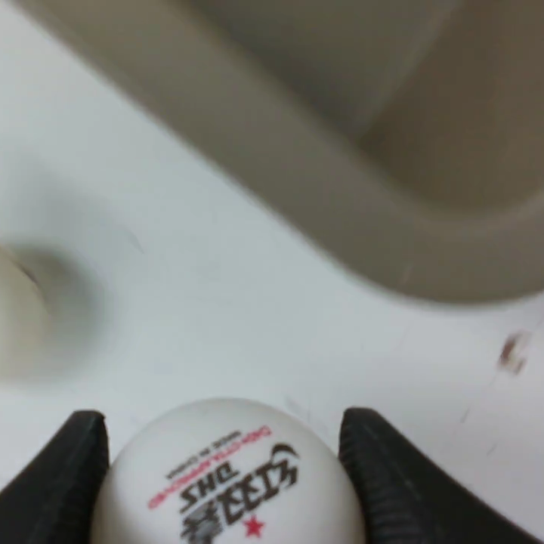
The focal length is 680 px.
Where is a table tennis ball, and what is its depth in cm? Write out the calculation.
Location: (226, 477)
Endpoints: (109, 471), (344, 471)
Apparent size = 344 − 109 = 235 px
Physical size ≈ 3.4 cm
Distance = focal length × physical size / apparent size = 680 × 3.4 / 235 = 9.8 cm
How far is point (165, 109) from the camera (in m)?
0.094
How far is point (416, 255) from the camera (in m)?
0.101
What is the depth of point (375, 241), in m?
0.101
